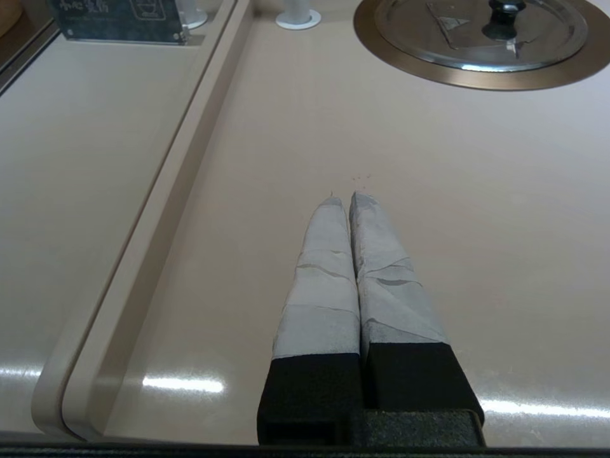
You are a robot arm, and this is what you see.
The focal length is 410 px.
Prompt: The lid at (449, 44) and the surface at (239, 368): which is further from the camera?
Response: the lid at (449, 44)

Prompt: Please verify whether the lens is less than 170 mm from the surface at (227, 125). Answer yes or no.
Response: no

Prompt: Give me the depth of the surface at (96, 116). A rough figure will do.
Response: about 41 cm

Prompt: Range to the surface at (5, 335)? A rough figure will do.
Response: about 27 cm

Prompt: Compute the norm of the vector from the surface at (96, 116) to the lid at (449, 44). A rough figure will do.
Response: about 38 cm

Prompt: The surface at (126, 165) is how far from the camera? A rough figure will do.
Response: about 36 cm

